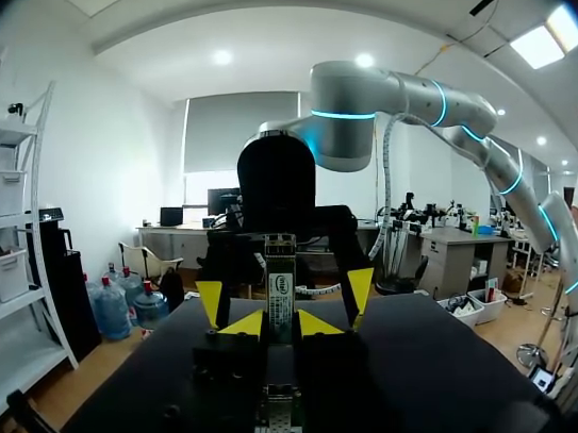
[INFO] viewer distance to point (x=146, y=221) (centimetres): 241.4
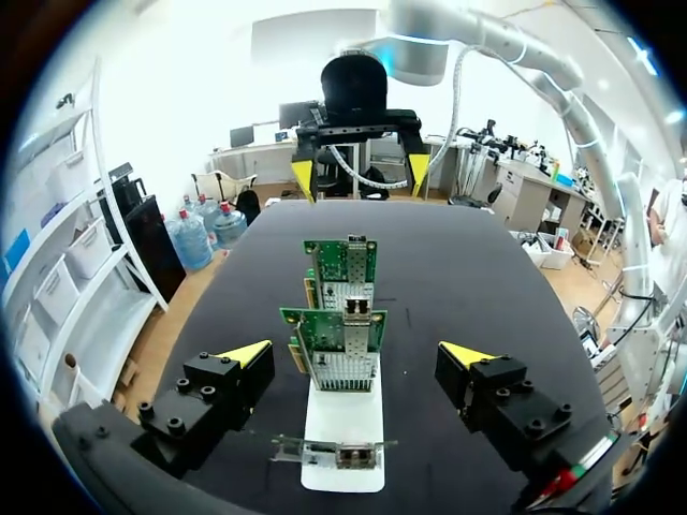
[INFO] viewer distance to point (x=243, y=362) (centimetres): 7.4
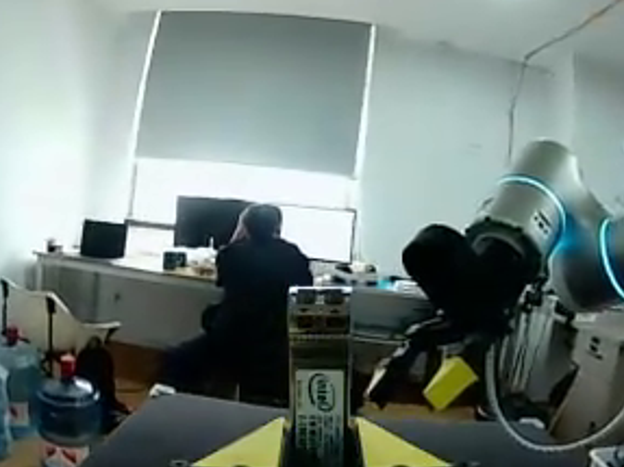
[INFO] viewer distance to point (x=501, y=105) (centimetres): 303.8
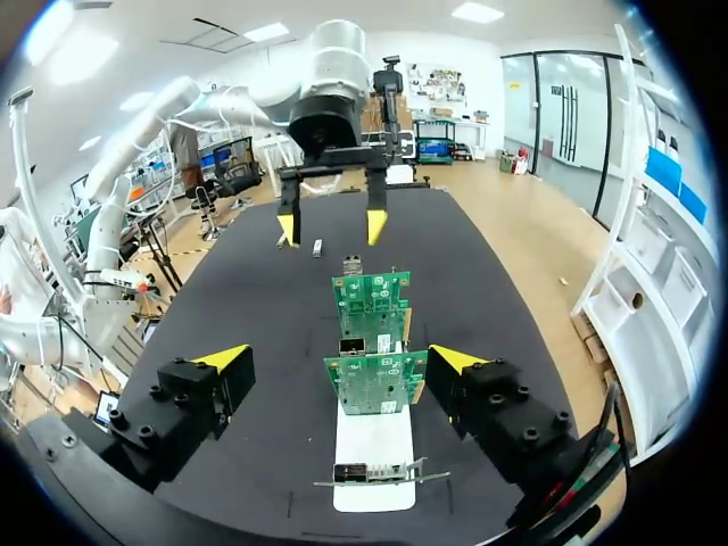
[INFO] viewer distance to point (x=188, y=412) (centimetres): 4.9
